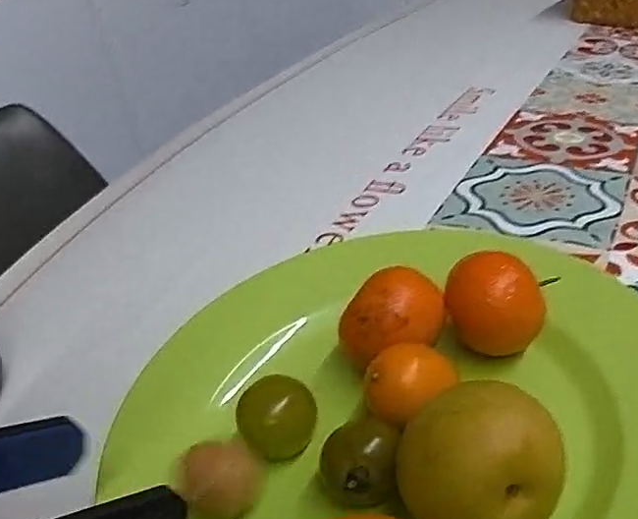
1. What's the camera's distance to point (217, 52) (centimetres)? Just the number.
125.1
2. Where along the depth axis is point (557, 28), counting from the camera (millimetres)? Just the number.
676
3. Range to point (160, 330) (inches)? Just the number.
12.1
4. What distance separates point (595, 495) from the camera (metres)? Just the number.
0.164
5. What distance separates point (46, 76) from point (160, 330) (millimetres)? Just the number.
824
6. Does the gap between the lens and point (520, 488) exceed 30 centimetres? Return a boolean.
false
